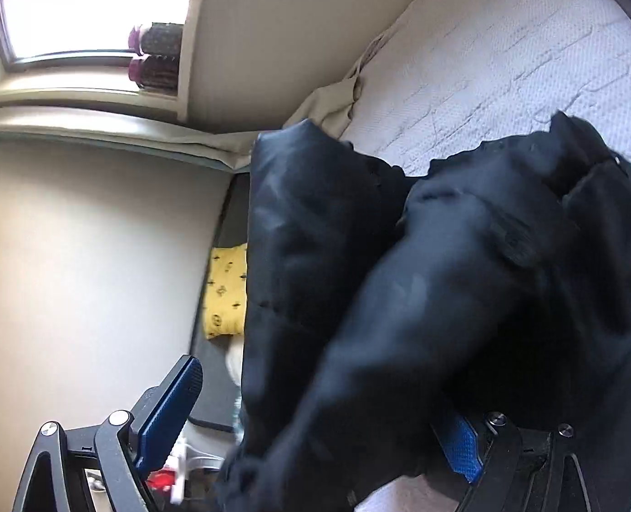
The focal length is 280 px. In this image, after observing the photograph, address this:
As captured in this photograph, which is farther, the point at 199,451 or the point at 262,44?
the point at 199,451

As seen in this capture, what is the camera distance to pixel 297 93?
2.562ft

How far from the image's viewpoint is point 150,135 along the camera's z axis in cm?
84.4

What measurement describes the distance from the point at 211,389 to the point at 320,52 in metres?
1.226

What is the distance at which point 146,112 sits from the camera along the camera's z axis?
0.883 metres

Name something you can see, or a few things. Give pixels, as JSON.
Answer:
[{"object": "jacket", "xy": [445, 291]}, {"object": "white mattress", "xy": [513, 55]}]

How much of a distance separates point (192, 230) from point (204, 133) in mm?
415

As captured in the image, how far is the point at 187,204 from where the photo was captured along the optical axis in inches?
43.97

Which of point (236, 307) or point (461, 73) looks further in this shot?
point (236, 307)

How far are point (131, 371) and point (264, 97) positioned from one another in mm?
1146

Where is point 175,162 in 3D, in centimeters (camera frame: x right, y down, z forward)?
(-63.1, -44.3, 112.3)

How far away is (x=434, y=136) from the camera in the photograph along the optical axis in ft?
1.146

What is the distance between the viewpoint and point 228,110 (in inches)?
34.20

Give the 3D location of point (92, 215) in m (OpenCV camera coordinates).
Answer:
(-0.980, -0.211, 0.948)

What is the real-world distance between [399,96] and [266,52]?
0.441 metres

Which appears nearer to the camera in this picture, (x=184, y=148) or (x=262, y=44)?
(x=262, y=44)

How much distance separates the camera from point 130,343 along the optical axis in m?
0.919

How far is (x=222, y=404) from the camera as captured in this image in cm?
97.2
